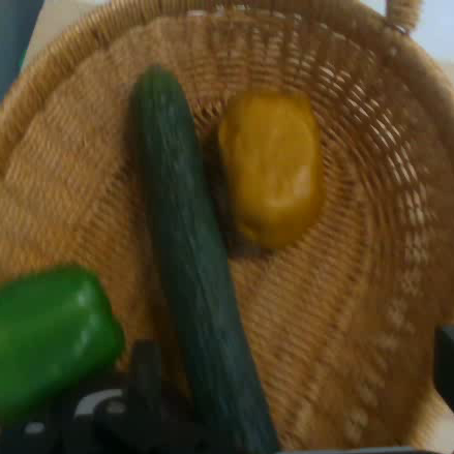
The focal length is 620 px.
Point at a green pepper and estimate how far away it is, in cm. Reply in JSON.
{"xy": [38, 336], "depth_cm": 30.7}
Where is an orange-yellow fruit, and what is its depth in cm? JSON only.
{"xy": [273, 164], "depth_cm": 32.7}
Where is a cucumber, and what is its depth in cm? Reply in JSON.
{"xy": [193, 260], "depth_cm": 32.6}
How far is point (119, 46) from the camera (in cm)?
36.4
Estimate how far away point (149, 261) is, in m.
0.380
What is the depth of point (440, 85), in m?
0.314
